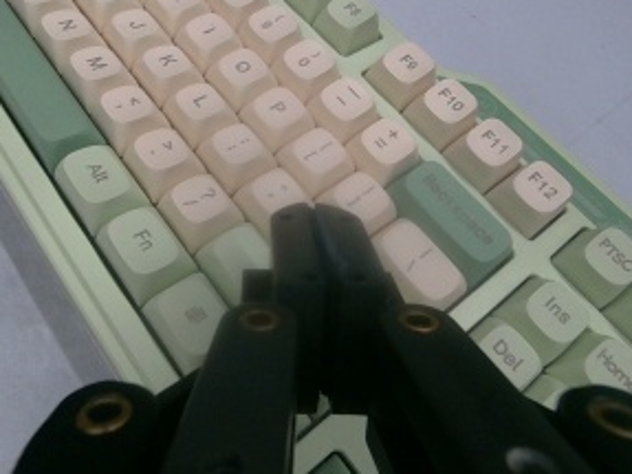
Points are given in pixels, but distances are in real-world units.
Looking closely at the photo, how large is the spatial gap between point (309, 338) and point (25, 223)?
0.090 metres

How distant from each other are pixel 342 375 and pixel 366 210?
0.201 feet

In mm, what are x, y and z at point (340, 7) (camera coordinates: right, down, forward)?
(8, -79, 165)

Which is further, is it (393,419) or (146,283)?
(146,283)

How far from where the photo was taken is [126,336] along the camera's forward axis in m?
0.111

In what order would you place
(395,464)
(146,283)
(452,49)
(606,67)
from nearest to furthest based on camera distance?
1. (395,464)
2. (146,283)
3. (452,49)
4. (606,67)

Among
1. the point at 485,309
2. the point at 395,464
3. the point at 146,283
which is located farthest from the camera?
the point at 485,309

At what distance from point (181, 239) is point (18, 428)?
2.48 inches

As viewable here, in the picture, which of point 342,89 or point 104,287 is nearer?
point 104,287

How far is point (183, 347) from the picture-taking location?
0.107 metres

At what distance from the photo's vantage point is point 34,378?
0.393 ft

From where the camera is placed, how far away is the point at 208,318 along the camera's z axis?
11.1cm

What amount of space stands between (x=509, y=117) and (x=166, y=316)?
0.129 meters

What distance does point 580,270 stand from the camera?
0.140 m

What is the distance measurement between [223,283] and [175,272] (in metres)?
0.012

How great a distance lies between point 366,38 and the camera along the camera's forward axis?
16.8cm

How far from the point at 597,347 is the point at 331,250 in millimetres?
81

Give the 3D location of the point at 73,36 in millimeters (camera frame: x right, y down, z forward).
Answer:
(-75, -62, 140)

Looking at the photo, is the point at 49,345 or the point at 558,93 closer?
the point at 49,345

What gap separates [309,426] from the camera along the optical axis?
0.111 metres

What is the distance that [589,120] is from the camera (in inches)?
9.04

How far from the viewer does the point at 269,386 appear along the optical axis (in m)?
0.061

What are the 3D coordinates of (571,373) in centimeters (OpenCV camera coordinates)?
(6.3, 3.4, 12.6)
